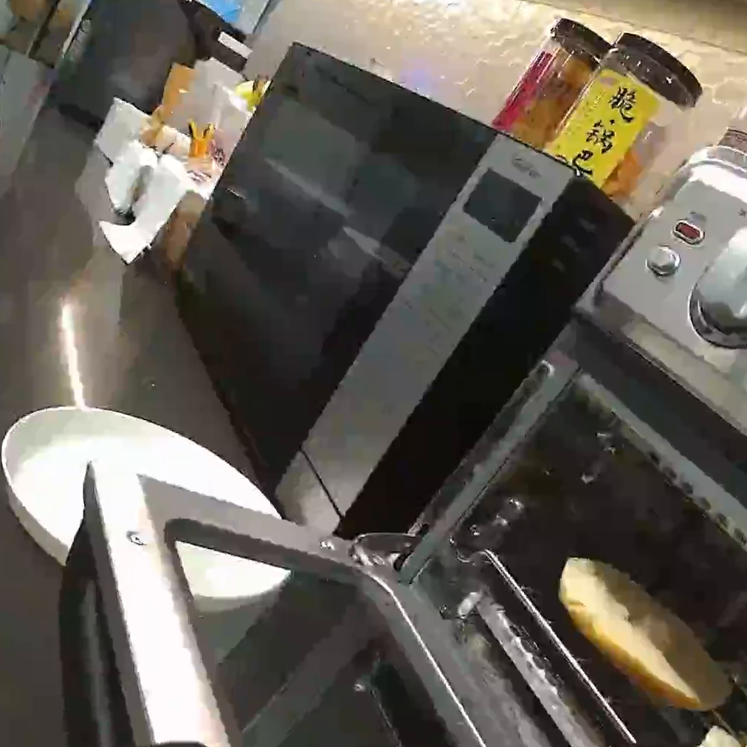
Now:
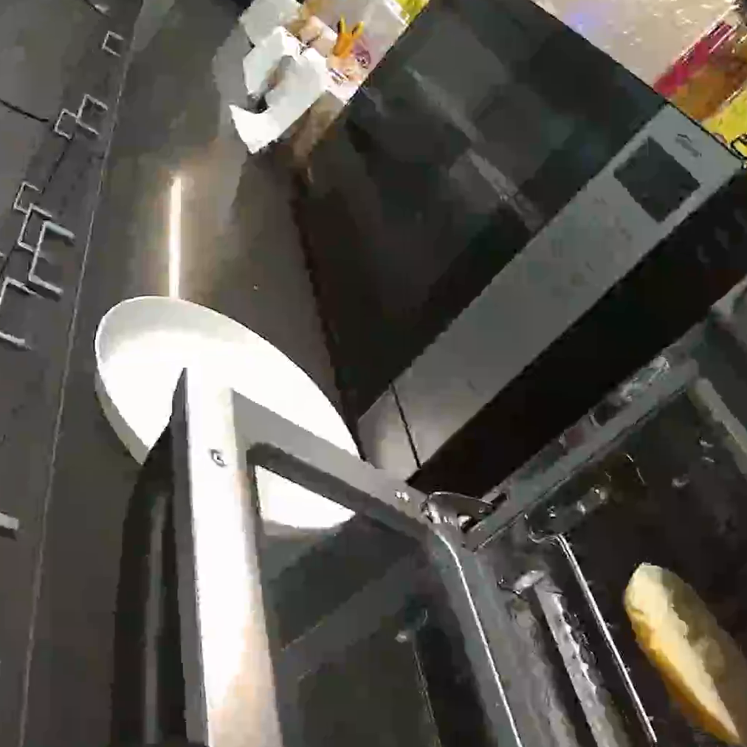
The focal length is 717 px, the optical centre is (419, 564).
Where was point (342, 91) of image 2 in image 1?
[202, 189]
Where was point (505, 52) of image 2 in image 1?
[355, 127]
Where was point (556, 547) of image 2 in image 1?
[485, 563]
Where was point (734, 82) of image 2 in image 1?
[564, 105]
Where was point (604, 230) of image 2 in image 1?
[465, 263]
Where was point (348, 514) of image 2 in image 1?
[280, 574]
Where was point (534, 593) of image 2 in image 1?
[477, 614]
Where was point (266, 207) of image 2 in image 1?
[153, 311]
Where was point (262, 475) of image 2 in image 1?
[185, 549]
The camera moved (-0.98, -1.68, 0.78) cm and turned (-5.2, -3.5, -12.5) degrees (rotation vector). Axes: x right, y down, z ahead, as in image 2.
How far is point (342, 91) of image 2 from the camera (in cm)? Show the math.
In image 1: (202, 189)
Lens distortion: too large to triangulate
Depth ≈ 78.2 cm
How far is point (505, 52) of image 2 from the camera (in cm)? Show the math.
In image 1: (355, 127)
Lens distortion: too large to triangulate
Depth ≈ 52.8 cm
